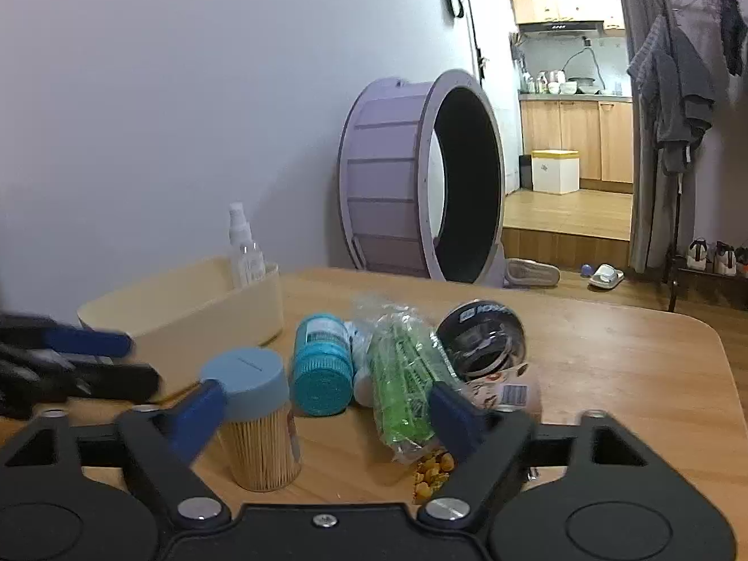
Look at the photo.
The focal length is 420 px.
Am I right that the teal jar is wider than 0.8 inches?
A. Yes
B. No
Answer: A
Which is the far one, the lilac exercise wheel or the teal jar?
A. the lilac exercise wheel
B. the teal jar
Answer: A
